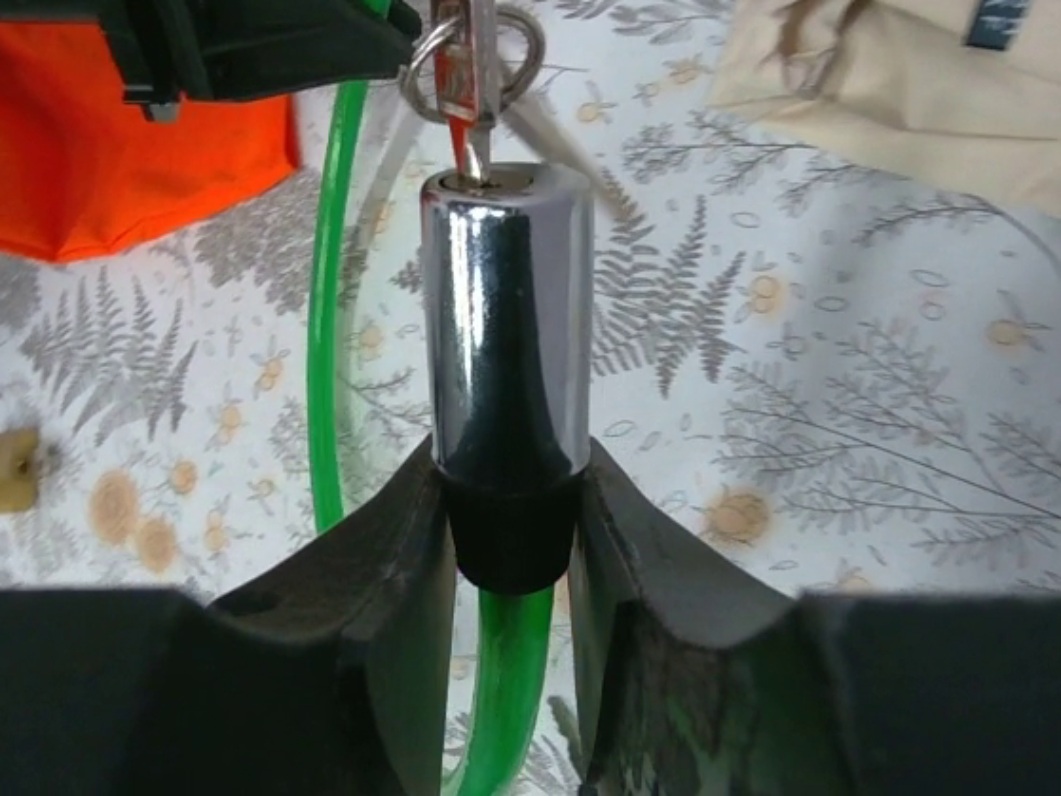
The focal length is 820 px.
1. Quick one: is the chrome cylinder under 2 in wide?
yes
2. How long is the chrome cylinder, as best you can tell? Roughly is fine. Reply in plain English.
In real life, the chrome cylinder is about 2 in long.
3. Say the depth of the chrome cylinder. Roughly is fine. Reply in plain English.
The depth of the chrome cylinder is 4 in.
